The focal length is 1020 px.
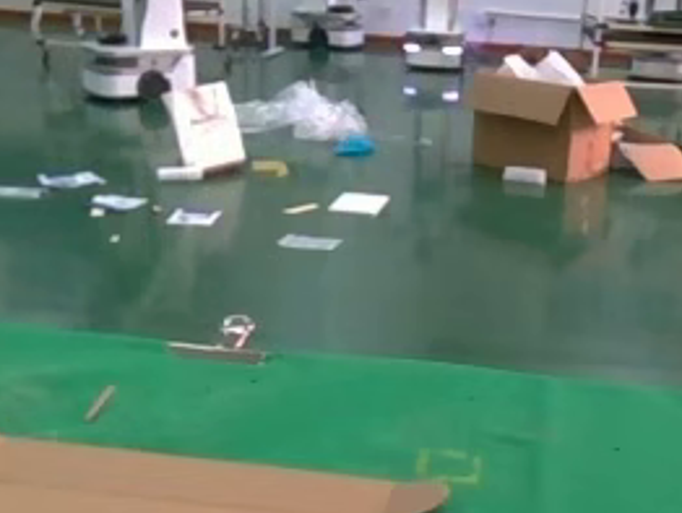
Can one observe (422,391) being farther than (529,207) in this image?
No

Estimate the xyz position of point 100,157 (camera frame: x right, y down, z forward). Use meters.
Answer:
(-0.923, -0.373, 4.191)

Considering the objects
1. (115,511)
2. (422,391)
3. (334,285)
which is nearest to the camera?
(115,511)

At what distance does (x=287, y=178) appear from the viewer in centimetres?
402.3

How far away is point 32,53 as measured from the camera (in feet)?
19.140

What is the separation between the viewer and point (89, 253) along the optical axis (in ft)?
10.613

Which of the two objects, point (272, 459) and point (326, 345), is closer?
point (272, 459)

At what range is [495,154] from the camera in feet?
13.842

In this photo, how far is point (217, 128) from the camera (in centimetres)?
399.1

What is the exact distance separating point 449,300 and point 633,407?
7.452ft

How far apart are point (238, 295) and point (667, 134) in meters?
2.697

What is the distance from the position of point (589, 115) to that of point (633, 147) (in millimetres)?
379

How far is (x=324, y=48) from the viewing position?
20.056ft

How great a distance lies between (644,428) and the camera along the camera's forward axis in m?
0.658

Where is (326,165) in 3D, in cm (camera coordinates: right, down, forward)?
(-4.9, -35.7, 420.0)

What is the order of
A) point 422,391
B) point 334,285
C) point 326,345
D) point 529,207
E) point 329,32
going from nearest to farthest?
1. point 422,391
2. point 326,345
3. point 334,285
4. point 529,207
5. point 329,32

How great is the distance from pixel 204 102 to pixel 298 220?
0.698 meters

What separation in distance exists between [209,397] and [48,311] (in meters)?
2.225

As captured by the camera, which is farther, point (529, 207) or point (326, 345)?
point (529, 207)

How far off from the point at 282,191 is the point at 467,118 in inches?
56.77

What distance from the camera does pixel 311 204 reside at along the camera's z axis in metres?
3.769

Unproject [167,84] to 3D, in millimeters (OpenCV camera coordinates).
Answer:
(-789, -786, 5012)

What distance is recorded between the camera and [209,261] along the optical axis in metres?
3.206
